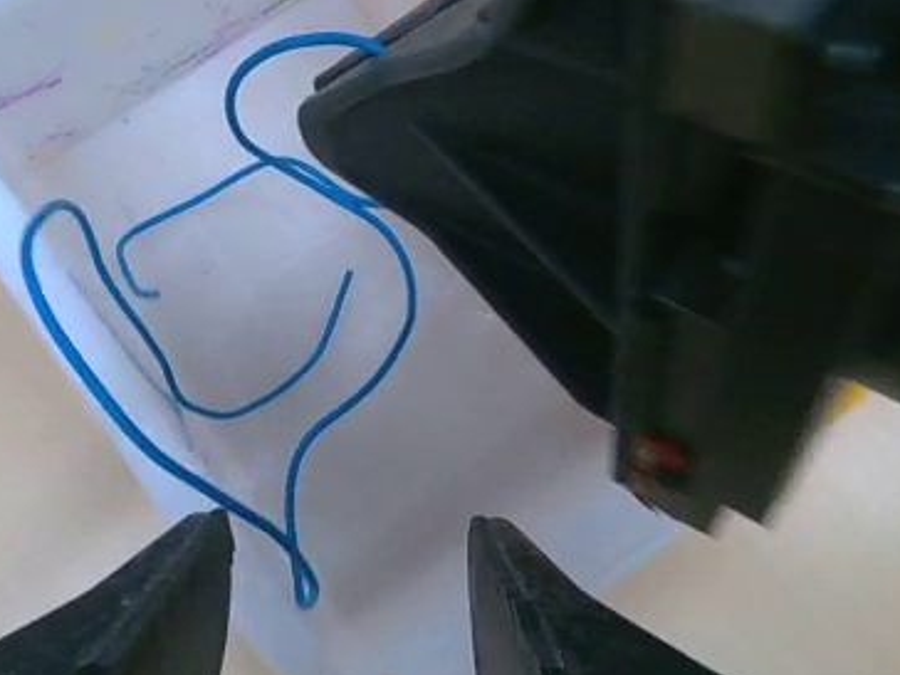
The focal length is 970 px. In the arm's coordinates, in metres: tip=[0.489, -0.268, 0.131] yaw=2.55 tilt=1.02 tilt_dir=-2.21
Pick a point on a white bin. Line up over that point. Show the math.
White bin: at (50, 65)
Spot straight below the gripper: (337, 538)
Error right in the image ≈ -0.062 m
Error up in the image ≈ 0.100 m
Image right, in the arm's axes = (cos(yaw), sin(yaw)) = (cos(2.55), sin(2.55)) = (-0.830, 0.558)
Image up, in the arm's axes = (-sin(yaw), cos(yaw)) = (-0.558, -0.830)
Move = error right × image right + error up × image up = -0.062 × (-0.830, 0.558) + 0.100 × (-0.558, -0.830) = (-0.004, -0.118) m
Target = tip + move = (0.489, -0.268) + (-0.004, -0.118) = (0.485, -0.386) m
Length of the move = √((-0.004)² + (-0.118)²) = 0.118 m
Lined up to begin with (within 0.02 m)? 0.118 ≥ 0.02, so no
